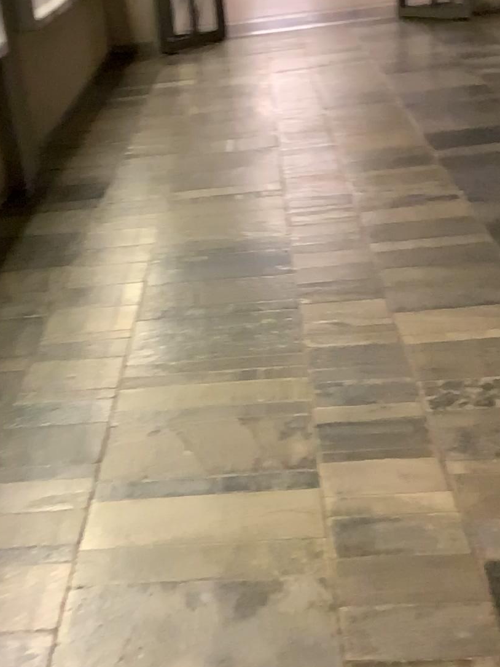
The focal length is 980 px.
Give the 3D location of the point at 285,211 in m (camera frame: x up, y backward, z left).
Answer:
(0.55, -4.41, -0.16)

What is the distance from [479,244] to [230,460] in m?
1.73

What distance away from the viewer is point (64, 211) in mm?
4722

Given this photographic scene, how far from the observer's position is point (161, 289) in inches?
146

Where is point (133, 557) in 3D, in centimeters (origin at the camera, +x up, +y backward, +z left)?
(-51, -223, 27)

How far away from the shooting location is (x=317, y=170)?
4929 mm

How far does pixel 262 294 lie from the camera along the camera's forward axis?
3.59 m

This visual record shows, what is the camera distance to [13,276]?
3997 mm

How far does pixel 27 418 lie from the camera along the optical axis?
9.42 feet

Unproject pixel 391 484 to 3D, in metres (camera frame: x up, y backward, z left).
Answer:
(-0.37, -2.43, -0.35)

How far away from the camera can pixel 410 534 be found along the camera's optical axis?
2245 mm

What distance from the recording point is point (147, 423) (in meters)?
2.79

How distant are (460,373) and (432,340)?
23 cm

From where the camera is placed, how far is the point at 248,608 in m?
2.05
